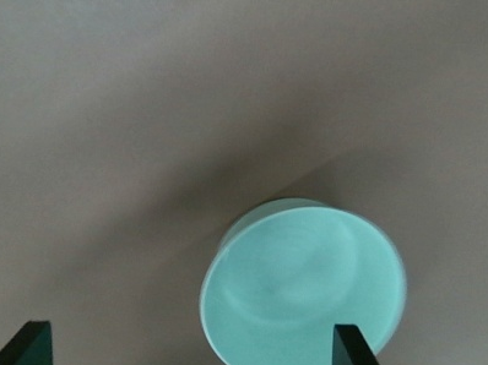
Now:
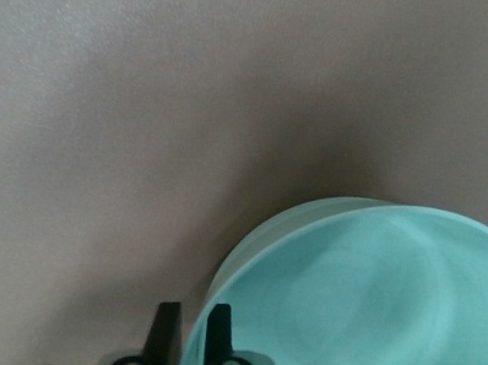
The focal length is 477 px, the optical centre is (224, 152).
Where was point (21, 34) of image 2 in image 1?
[170, 63]
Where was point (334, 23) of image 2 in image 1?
[338, 104]
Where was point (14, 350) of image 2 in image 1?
[104, 237]
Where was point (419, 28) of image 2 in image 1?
[382, 118]
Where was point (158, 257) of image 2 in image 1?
[204, 205]
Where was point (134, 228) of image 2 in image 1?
[196, 185]
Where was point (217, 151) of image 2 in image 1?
[255, 155]
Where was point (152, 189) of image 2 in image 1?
[213, 166]
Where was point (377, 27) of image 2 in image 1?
[360, 112]
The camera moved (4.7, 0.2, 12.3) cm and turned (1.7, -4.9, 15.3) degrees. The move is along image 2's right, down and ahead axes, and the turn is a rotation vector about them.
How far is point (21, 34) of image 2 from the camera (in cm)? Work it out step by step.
Match in image 1: (170, 63)
Lens distortion: small
Without the rotation = (170, 63) rotated by (-1.7, 4.9, -15.3) degrees = (191, 90)
Disparity in x = 191 - 21 = 170 px
Pixels from centre = 191 - 224 = -33 px
Depth = (focal length * move right - pixels from centre * move ahead) / disparity = (477 * 4.7 - (-33) * 12.3) / 170 = (2241.9 - (-405.9)) / 170 = 2647.8 / 170 = 15.6 cm
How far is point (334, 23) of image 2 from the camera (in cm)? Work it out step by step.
Match in image 1: (338, 104)
Lens distortion: small
Without the rotation = (338, 104) rotated by (-1.7, 4.9, -15.3) degrees = (366, 83)
Disparity in y = 83 - 23 = 60 px
Pixels from centre = 83 - 152 = -69 px
Depth = (focal length * move down - pixels from centre * move ahead) / disparity = (477 * 0.2 - (-69) * 12.3) / 60 = (95.4 - (-848.7)) / 60 = 944.1 / 60 = 15.7 cm
